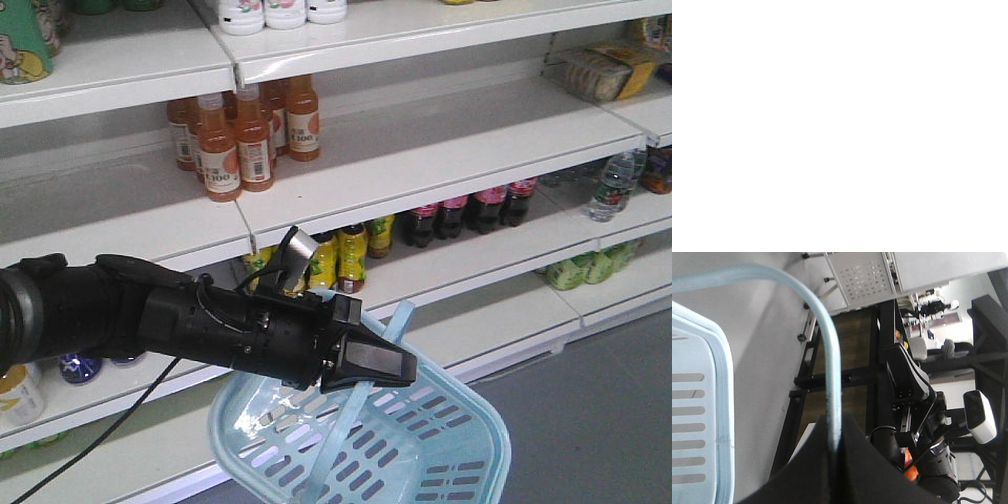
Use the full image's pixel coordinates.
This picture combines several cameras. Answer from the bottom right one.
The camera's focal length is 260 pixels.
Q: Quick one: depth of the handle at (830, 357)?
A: 0.3 feet
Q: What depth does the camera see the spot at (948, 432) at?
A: 1.2 feet
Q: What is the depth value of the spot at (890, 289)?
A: 6.2 feet
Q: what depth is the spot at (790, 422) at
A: 5.6 feet
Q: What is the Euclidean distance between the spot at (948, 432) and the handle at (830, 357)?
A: 1.1 feet
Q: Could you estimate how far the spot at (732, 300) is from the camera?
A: 4.6 feet
